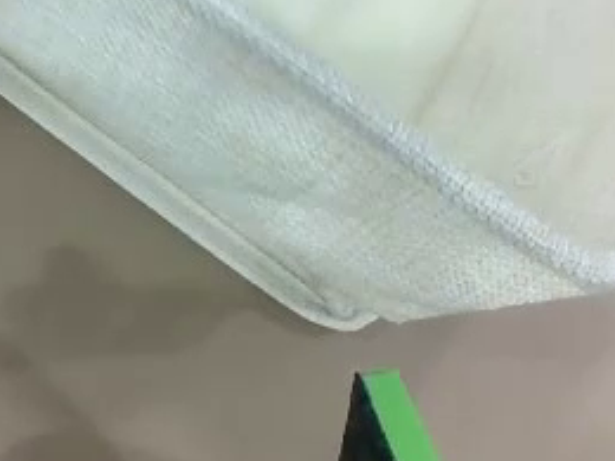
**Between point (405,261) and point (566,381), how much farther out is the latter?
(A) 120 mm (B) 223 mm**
A

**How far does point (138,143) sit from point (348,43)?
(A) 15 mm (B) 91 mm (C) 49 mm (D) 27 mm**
B

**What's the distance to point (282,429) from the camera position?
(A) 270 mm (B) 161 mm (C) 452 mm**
A

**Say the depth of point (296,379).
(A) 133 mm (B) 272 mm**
B

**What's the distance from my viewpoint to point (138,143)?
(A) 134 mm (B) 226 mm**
B

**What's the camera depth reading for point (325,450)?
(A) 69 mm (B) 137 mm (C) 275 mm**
C

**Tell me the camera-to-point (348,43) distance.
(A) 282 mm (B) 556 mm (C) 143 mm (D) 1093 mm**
A

